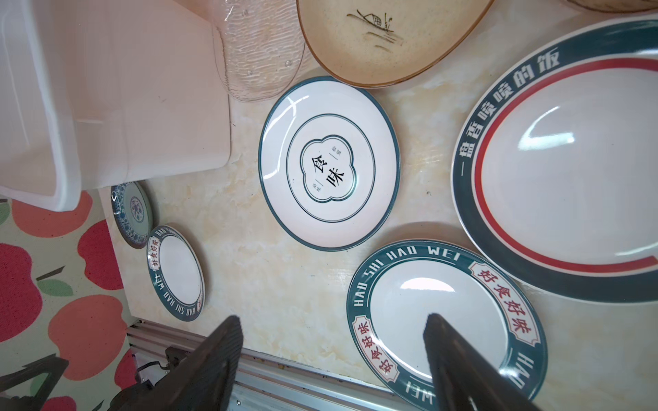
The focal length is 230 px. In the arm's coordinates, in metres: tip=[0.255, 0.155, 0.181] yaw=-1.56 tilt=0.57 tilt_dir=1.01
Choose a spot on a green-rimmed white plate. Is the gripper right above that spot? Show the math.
Green-rimmed white plate: pixel (416, 278)
Spot straight below the gripper: (406, 221)
Error right in the picture: about 0.014 m
Error up in the picture: about -0.056 m
Picture right, in the arm's axes = (cos(yaw), sin(yaw)) = (cos(-1.56), sin(-1.56)) = (0.011, -1.000)
Picture up, in the arm's axes = (-sin(yaw), cos(yaw)) = (1.000, 0.011)
Move = error right * picture right + error up * picture up = 0.014 * (0.011, -1.000) + (-0.056) * (1.000, 0.011) = (-0.056, -0.015) m
New position = tip + move = (0.255, 0.155) + (-0.056, -0.015) = (0.199, 0.140) m
Distance to move = sqrt((-0.056)^2 + (-0.015)^2) = 0.058 m
Lined up (within 0.02 m)? 0.058 >= 0.02, so no
